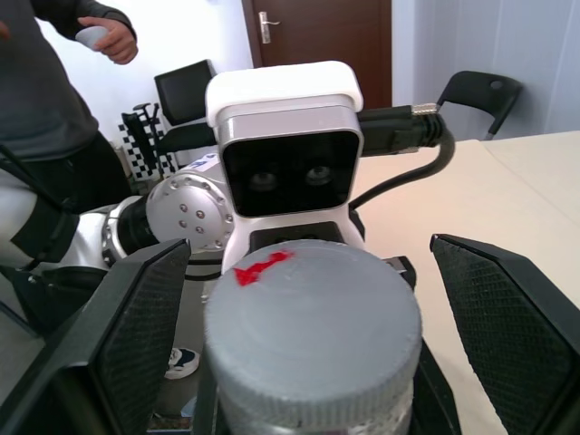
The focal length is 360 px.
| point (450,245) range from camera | 9cm |
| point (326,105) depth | 10cm |
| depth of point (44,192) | 26cm |
